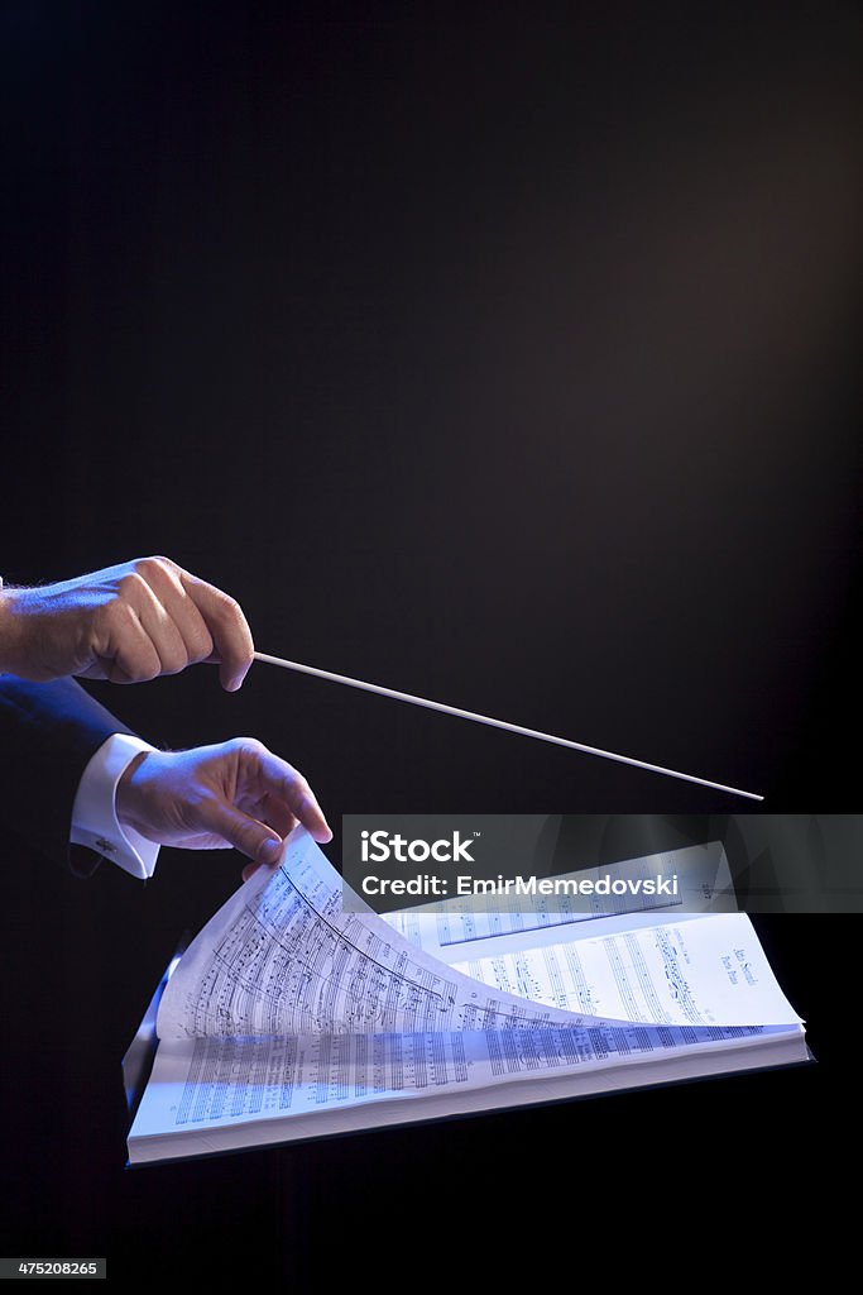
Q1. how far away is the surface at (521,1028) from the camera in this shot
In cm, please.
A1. Approx. 84.9 centimetres.

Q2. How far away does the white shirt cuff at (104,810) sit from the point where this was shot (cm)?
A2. Approx. 101.1 centimetres.

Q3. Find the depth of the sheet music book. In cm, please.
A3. Approx. 86.0 centimetres.

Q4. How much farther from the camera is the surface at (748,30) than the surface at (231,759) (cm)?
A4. Approx. 38.0 centimetres.

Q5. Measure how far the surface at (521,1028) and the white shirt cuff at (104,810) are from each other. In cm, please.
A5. Approx. 31.1 centimetres.

